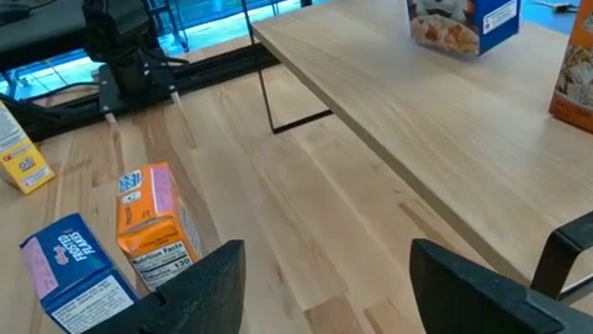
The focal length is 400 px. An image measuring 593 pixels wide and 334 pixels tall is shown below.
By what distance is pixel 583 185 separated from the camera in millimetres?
195

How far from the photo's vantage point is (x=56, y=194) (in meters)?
0.51

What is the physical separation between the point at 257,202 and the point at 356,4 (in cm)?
24.7

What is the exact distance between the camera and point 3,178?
527mm

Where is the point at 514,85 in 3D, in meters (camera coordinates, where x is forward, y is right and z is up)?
(0.275, 0.149, 0.055)

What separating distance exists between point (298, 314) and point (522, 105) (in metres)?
0.23

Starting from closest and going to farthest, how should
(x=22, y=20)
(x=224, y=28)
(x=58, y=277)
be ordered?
1. (x=58, y=277)
2. (x=22, y=20)
3. (x=224, y=28)

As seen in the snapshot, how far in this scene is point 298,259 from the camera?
371 mm

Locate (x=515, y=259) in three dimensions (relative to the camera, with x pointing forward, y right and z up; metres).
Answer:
(0.169, 0.094, -0.040)

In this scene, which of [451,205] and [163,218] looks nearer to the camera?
[451,205]

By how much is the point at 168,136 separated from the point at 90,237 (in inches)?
13.58

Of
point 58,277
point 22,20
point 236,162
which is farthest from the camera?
point 22,20

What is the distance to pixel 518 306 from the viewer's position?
66mm

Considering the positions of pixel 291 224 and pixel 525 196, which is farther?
pixel 291 224

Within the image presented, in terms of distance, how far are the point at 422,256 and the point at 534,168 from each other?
0.15 metres

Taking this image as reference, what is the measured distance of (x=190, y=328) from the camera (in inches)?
2.56

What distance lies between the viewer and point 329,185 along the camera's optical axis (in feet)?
1.47

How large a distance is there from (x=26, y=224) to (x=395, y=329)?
1.437 ft

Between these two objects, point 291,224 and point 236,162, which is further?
point 236,162

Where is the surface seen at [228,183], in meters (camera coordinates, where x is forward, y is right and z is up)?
(0.478, -0.081, -0.020)

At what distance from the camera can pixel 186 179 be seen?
49.7 centimetres

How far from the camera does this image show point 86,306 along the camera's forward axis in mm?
232

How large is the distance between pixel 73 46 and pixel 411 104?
89.9cm
